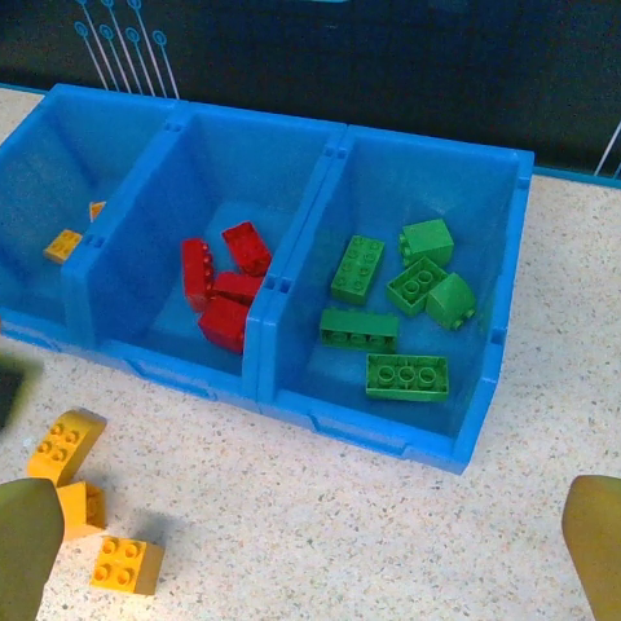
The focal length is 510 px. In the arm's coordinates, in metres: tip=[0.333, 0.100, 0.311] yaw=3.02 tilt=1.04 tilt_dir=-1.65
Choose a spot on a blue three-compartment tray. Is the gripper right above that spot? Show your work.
Blue three-compartment tray: at (366, 434)
Where the gripper would land: (345, 607)
Gap right in the image ≈ 0.021 m
Gap up in the image ≈ 0.103 m
Image right, in the arm's axes = (cos(yaw), sin(yaw)) = (cos(3.02), sin(3.02)) = (-0.993, 0.121)
Image up, in the arm's axes = (-sin(yaw), cos(yaw)) = (-0.121, -0.993)
Move = gap right * image right + gap up * image up = 0.021 * (-0.993, 0.121) + 0.103 * (-0.121, -0.993) = (-0.033, -0.100) m
Goal = tip + move = (0.333, 0.100) + (-0.033, -0.100) = (0.300, 0.000) m
Distance to move = sqrt((-0.033)^2 + (-0.100)^2) = 0.105 m
Lined up (within 0.02 m)? 0.105 >= 0.02, so no
